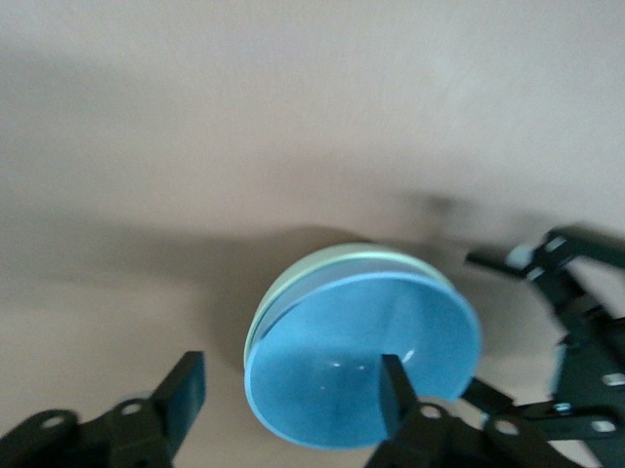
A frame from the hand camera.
Next, the distance between the point at x=153, y=80 and the blue bowl near x=362, y=356. (Unit: centimeters) Just the number. 21.7
Next, the distance between the point at x=345, y=321 and the green bowl near x=305, y=266. (Unit: centimeters) Just the number. 7.0
Next, the distance between the point at x=223, y=247 and the point at x=592, y=138. (Unit: centimeters) Just the number. 25.8
Next, the distance between the point at x=231, y=384 and the point at x=80, y=258. (Unit: centimeters) Just the number. 14.0
